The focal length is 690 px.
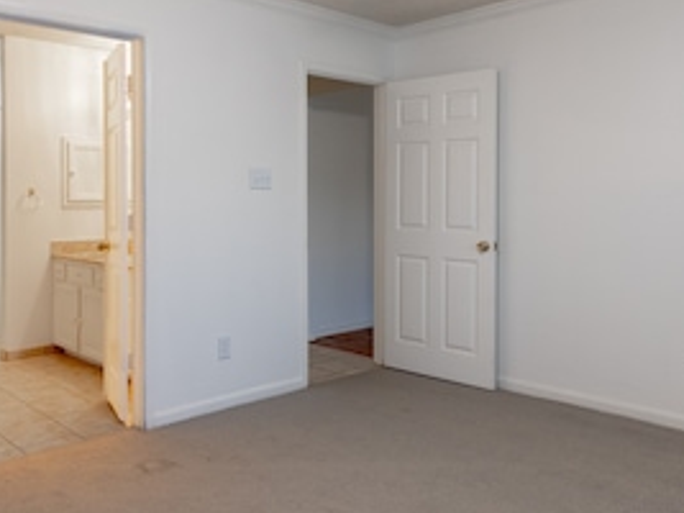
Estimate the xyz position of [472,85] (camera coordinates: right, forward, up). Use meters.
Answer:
(0.78, 4.55, 1.08)

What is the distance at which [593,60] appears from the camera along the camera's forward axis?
419 cm

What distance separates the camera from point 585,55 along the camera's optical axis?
4212 mm

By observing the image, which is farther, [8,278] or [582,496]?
[8,278]

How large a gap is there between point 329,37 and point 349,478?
9.19 feet

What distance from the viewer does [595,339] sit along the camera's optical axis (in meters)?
4.25

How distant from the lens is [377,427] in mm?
3731

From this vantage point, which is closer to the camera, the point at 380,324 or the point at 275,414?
the point at 275,414

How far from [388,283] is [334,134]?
6.86 ft

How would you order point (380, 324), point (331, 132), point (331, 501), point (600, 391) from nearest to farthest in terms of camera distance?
point (331, 501), point (600, 391), point (380, 324), point (331, 132)

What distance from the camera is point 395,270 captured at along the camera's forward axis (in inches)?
198

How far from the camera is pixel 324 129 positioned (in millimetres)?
6545

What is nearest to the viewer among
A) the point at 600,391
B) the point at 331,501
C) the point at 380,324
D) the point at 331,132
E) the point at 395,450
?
the point at 331,501

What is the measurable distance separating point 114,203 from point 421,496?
7.16ft

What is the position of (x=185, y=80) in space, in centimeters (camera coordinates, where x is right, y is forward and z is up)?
(-86, 362, 95)

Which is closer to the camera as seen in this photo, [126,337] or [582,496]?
[582,496]

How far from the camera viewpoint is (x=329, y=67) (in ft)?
14.8

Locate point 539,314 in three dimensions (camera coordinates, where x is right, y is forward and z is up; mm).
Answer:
(1154, 4460, -350)

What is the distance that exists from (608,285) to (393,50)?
2146mm

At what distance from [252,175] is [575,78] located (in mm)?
1952

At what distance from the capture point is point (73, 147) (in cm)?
530

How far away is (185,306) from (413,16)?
2.47 metres

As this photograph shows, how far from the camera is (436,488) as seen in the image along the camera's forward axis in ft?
9.75
